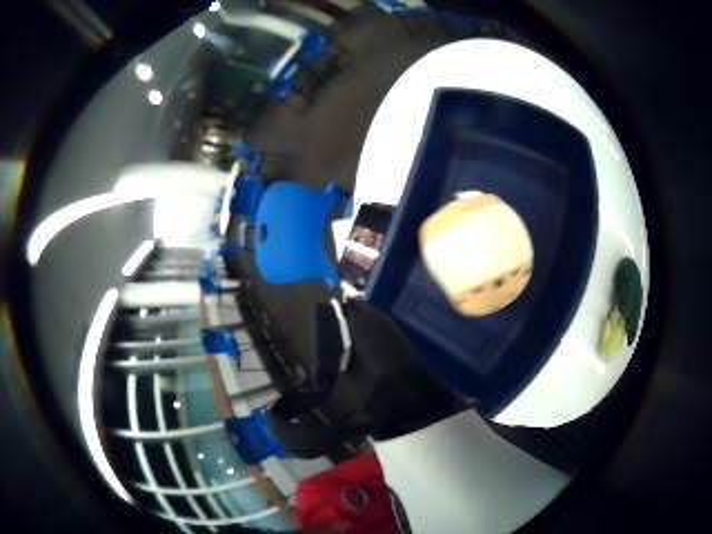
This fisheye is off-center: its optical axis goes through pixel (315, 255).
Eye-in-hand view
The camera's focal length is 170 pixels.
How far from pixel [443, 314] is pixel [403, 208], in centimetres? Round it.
Best guess: 18cm.
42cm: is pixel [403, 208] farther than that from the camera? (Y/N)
N
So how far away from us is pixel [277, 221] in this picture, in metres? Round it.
Estimated at 0.67m.
